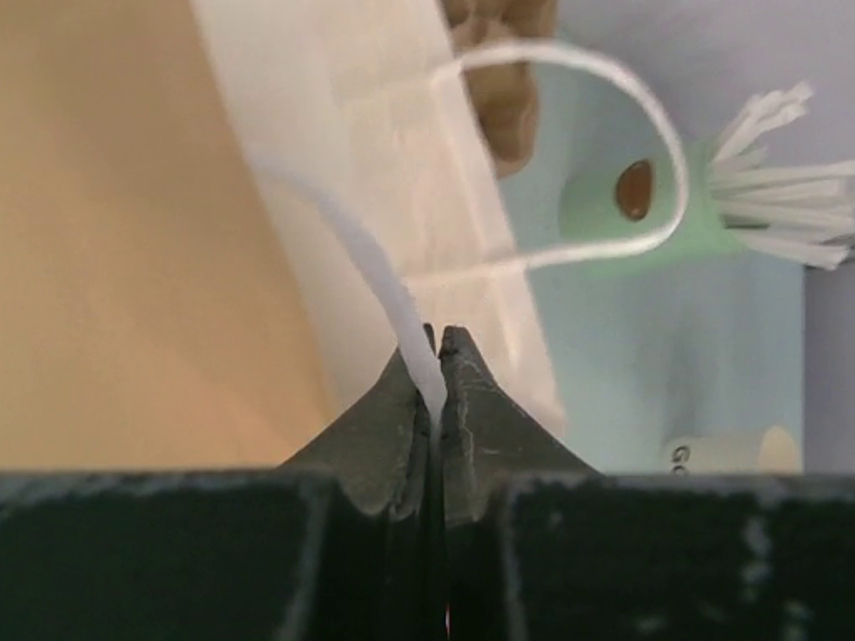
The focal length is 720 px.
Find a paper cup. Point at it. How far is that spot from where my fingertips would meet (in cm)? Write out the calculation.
Where the fingertips would meet: pixel (438, 339), depth ≈ 14.9 cm
Paper cup: pixel (753, 451), depth ≈ 64.4 cm
Forward = object depth - fingertip depth = 64.4 - 14.9 = 49.5 cm
Right of the fingertips ≈ 27.9 cm
Down from the fingertips ≈ 16.1 cm
Distance = √(forward² + right² + down²) = √(49.5² + 27.9² + 16.1²) = 59.1 cm
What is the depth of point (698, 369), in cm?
79.6
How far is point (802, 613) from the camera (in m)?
0.030
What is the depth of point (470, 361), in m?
0.118
